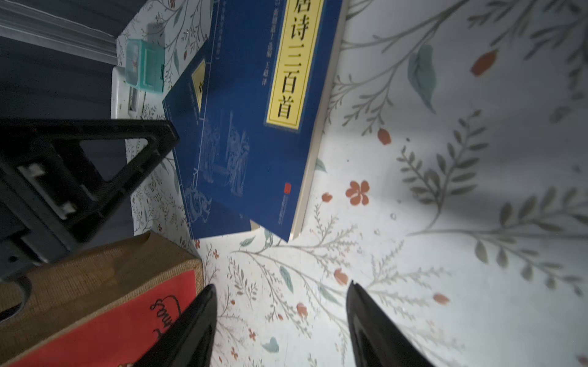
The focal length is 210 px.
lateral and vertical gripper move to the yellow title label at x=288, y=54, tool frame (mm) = right by 1 / up by 97
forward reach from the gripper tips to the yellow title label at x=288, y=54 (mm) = 106
